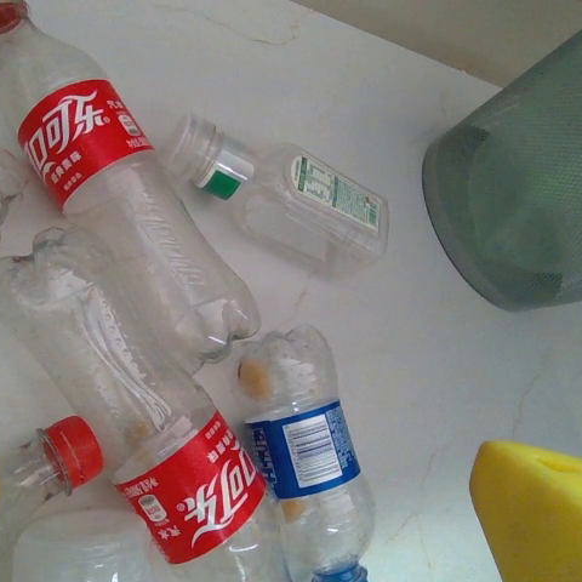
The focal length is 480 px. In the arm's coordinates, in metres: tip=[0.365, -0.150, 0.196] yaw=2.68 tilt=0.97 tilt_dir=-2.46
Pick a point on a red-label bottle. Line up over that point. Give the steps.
Red-label bottle: at (188, 486)
Spot straight below the gripper: (69, 480)
Offset right in the image: about 0.047 m
Offset up in the image: about -0.002 m
Image right, in the arm's axes = (cos(yaw), sin(yaw)) = (cos(2.68), sin(2.68)) = (-0.895, 0.445)
Image up, in the arm's axes = (-sin(yaw), cos(yaw)) = (-0.445, -0.895)
Move = offset right * image right + offset up * image up = 0.047 * (-0.895, 0.445) + (-0.002) * (-0.445, -0.895) = (-0.041, 0.023) m
Goal = tip + move = (0.365, -0.150) + (-0.041, 0.023) = (0.324, -0.127) m
Distance to move = sqrt((-0.041)^2 + 0.023^2) = 0.047 m
Lined up to begin with (within 0.02 m)? 0.047 >= 0.02, so no
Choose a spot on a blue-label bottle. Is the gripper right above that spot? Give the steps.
Blue-label bottle: at (308, 450)
Spot straight below the gripper: (69, 480)
Offset right in the image: about 0.118 m
Offset up in the image: about 0.014 m
Image right, in the arm's axes = (cos(yaw), sin(yaw)) = (cos(2.68), sin(2.68)) = (-0.895, 0.445)
Image up, in the arm's axes = (-sin(yaw), cos(yaw)) = (-0.445, -0.895)
Move = offset right * image right + offset up * image up = 0.118 * (-0.895, 0.445) + 0.014 * (-0.445, -0.895) = (-0.112, 0.040) m
Goal = tip + move = (0.365, -0.150) + (-0.112, 0.040) = (0.253, -0.110) m
Distance to move = sqrt((-0.112)^2 + 0.040^2) = 0.119 m
Lined up (within 0.02 m)? 0.119 >= 0.02, so no
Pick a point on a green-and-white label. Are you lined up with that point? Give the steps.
Green-and-white label: at (335, 192)
Spot straight below the gripper: (69, 480)
Offset right in the image: about 0.148 m
Offset up in the image: about 0.179 m
Image right, in the arm's axes = (cos(yaw), sin(yaw)) = (cos(2.68), sin(2.68)) = (-0.895, 0.445)
Image up, in the arm's axes = (-sin(yaw), cos(yaw)) = (-0.445, -0.895)
Move = offset right * image right + offset up * image up = 0.148 * (-0.895, 0.445) + 0.179 * (-0.445, -0.895) = (-0.212, -0.094) m
Goal = tip + move = (0.365, -0.150) + (-0.212, -0.094) = (0.153, -0.244) m
Distance to move = sqrt((-0.212)^2 + (-0.094)^2) = 0.232 m
Lined up (within 0.02 m)? 0.232 >= 0.02, so no
